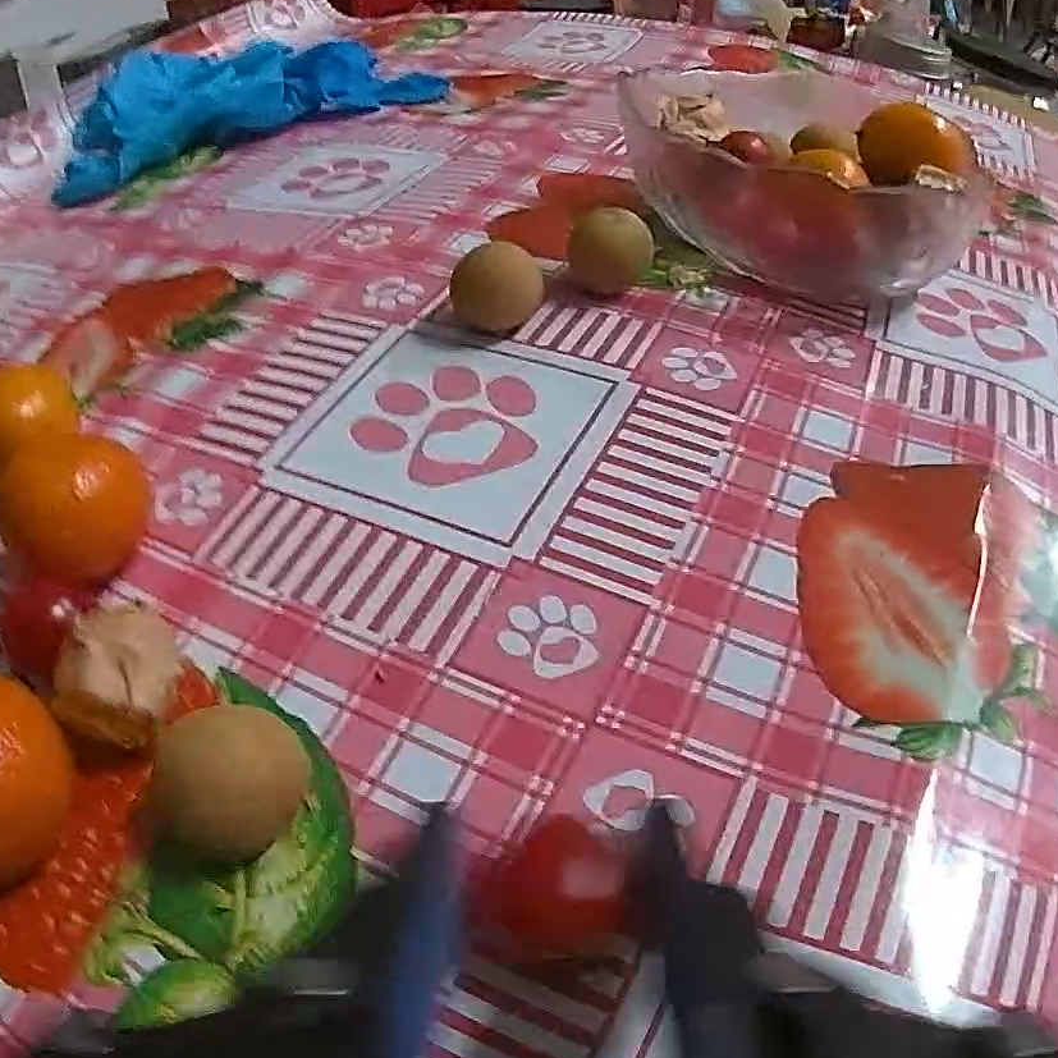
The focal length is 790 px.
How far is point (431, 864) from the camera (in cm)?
10.2
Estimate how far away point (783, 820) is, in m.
0.13
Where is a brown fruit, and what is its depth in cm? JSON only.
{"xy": [495, 289], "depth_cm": 19.5}
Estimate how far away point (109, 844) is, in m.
0.13
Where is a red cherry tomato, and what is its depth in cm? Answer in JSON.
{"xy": [552, 896], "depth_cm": 10.5}
